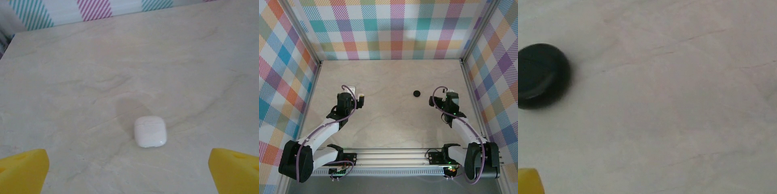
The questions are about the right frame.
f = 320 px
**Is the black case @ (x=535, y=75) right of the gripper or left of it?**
left

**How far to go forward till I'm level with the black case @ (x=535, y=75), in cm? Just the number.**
12.4

